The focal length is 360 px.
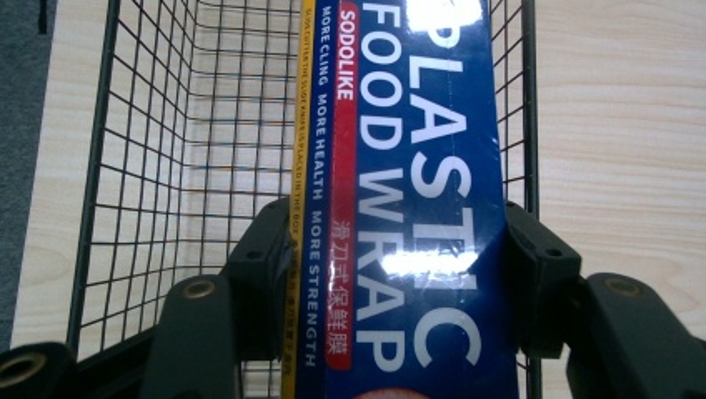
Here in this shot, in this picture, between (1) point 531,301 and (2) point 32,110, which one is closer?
(1) point 531,301

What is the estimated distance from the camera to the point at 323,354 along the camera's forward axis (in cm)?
7.5

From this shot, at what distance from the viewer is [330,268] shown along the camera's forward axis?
8.0 centimetres

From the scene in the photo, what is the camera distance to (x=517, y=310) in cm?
8.0

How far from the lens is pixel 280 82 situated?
0.201 m

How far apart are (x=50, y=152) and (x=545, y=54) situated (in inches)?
11.16

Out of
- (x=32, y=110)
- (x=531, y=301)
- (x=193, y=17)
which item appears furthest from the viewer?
(x=32, y=110)

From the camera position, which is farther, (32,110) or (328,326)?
(32,110)

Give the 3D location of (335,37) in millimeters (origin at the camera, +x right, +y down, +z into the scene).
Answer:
(-5, -42, 94)

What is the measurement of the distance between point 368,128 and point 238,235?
0.418ft

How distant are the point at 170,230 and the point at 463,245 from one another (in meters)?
0.161

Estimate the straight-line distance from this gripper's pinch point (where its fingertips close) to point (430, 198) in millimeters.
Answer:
31

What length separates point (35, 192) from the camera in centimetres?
18.6

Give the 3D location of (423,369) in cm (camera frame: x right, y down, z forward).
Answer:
(1.5, 3.5, 7.5)

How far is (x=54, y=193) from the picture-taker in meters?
0.186

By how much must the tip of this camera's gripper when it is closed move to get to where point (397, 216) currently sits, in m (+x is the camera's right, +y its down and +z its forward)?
(0.000, -0.003, -0.030)

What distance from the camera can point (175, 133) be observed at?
17.8 centimetres

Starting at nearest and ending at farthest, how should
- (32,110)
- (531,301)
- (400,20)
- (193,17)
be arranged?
1. (531,301)
2. (400,20)
3. (193,17)
4. (32,110)

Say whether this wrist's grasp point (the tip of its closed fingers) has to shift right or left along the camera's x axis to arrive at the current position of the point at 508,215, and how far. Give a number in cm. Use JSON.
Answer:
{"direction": "right", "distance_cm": 2.9}

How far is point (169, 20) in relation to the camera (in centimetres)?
19.8

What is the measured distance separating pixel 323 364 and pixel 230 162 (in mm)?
145

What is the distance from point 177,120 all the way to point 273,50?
66mm

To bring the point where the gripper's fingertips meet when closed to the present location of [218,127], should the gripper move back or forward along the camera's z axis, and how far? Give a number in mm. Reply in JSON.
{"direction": "forward", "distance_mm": 82}

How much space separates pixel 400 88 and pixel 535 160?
6.4cm

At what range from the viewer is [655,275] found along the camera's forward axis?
211 mm

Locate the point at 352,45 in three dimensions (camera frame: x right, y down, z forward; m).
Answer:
(0.000, -0.040, 0.093)

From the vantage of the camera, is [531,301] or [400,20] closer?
[531,301]
